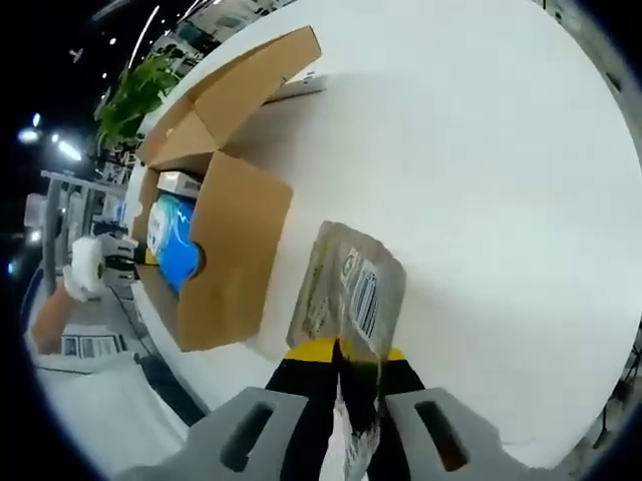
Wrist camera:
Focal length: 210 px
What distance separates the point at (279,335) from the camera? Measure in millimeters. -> The point at (279,335) sits about 191 millimeters away.
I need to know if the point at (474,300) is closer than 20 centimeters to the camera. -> Yes.
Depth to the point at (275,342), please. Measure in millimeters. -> 193 millimeters from the camera.
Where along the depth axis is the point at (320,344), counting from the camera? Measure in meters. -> Looks like 0.093 meters.
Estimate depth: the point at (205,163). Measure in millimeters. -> I'd say 150 millimeters.
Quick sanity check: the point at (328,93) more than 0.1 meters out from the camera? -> Yes.
